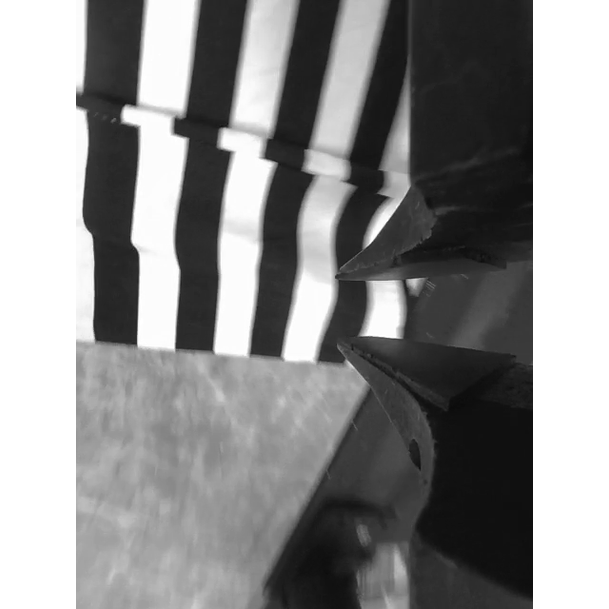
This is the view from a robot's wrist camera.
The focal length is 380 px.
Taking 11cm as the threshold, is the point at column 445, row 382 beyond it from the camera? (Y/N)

N

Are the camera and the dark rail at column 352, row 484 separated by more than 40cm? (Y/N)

N

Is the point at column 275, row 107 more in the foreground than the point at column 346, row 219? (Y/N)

Y

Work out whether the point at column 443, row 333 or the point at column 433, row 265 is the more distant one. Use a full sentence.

In terms of distance to the camera, between the point at column 443, row 333 and the point at column 433, row 265 the larger belongs to the point at column 443, row 333.

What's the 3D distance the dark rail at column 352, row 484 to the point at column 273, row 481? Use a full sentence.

The real-world distance between the dark rail at column 352, row 484 and the point at column 273, row 481 is approximately 6.3cm.

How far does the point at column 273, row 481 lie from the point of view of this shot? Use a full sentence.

From the viewpoint of this photo, the point at column 273, row 481 is 27.0cm away.

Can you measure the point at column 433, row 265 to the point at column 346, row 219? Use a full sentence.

The segment joining the point at column 433, row 265 and the point at column 346, row 219 has a length of 12.6cm.

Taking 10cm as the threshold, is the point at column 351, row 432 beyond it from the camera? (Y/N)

Y

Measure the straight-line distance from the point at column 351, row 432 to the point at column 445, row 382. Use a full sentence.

The point at column 445, row 382 lies at a distance from the point at column 351, row 432 of about 20.4cm.

